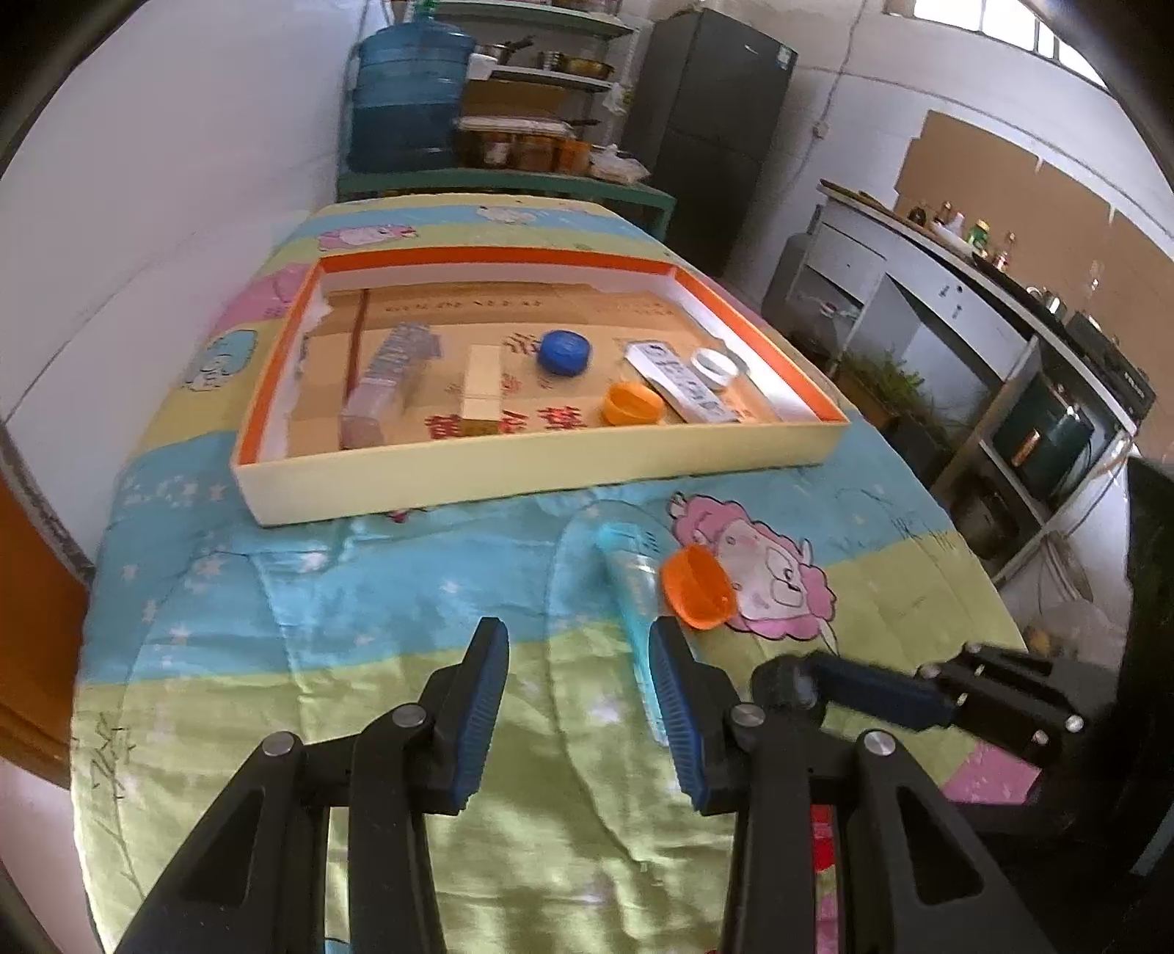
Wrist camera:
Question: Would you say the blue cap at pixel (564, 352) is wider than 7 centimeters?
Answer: No.

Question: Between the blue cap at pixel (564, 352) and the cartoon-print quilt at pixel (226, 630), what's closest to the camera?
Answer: The cartoon-print quilt.

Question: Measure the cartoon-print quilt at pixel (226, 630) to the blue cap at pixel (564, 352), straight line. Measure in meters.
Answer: 0.206 meters.

